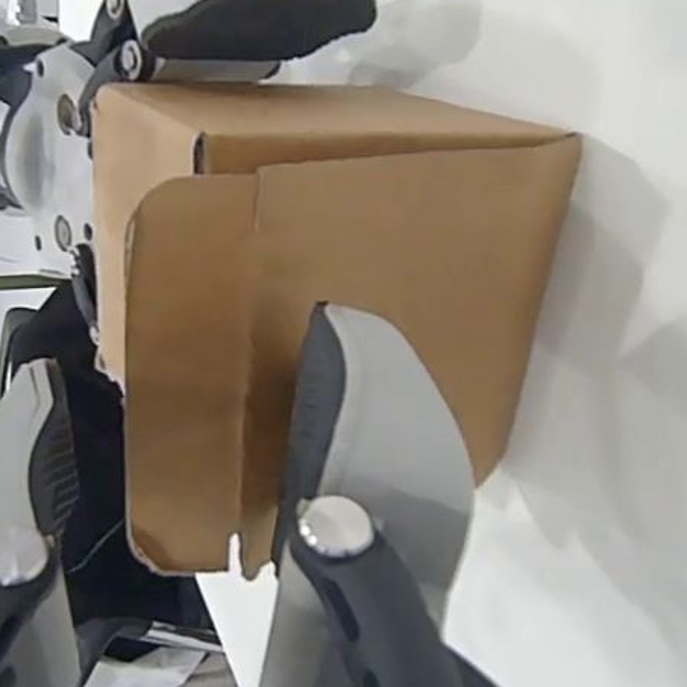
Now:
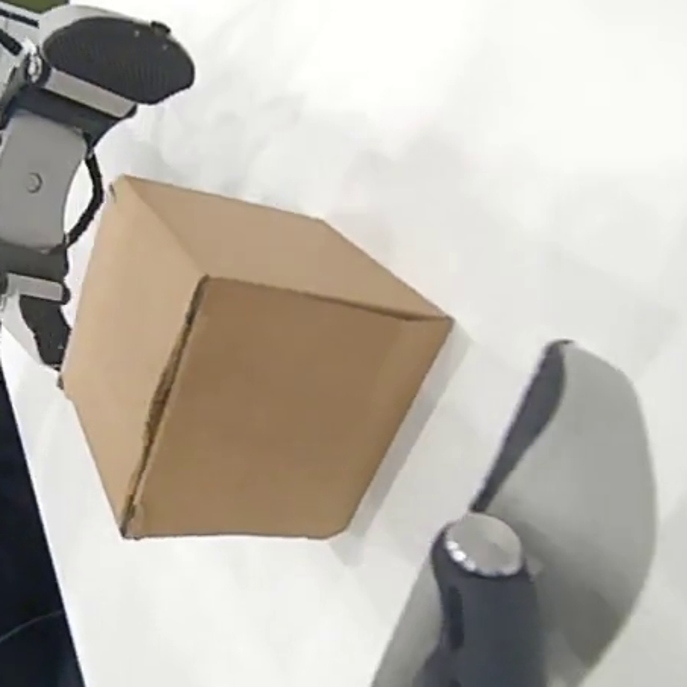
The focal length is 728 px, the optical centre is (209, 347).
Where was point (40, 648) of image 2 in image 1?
hidden
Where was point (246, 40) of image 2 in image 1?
out of view
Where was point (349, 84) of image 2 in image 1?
out of view
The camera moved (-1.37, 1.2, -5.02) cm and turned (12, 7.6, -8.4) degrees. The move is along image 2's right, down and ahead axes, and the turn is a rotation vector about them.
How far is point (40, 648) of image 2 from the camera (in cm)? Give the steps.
Same point in image 1: hidden, so can't triangulate
Depth by eye ≈ 74.2 cm
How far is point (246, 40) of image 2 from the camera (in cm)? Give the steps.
Same point in image 1: out of view, so can't triangulate
Depth by eye ≈ 33.5 cm
